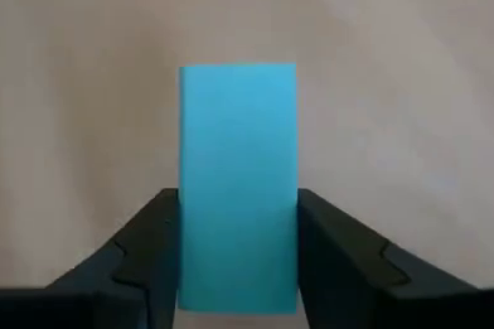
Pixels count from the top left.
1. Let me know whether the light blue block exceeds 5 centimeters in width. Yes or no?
no
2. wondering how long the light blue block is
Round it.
6 centimeters
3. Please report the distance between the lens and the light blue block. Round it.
10 centimeters
